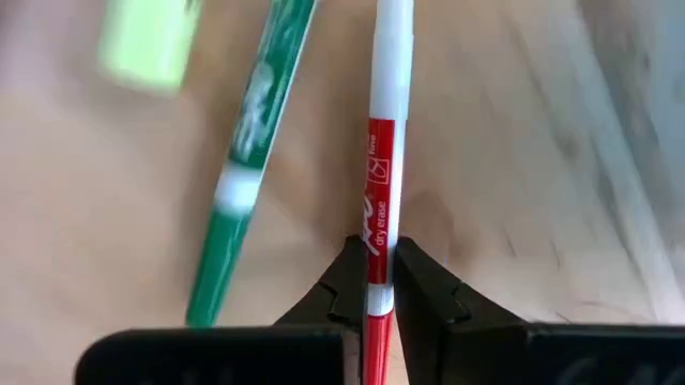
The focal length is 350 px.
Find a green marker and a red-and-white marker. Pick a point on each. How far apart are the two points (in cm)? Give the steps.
Green marker: at (289, 21), depth ~ 8.3 cm
Red-and-white marker: at (393, 36), depth ~ 8.3 cm
Gap in the image plane ~ 2.5 cm
Depth gap = 8.3 - 8.3 = 0.0 cm
Total distance = sqrt(gap in the image plane**2 + depth gap**2) = sqrt(2.5**2 + 0.0**2) = 2.5 cm
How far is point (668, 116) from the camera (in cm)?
10.4
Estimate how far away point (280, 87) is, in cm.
8.8
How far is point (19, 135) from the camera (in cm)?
9.5
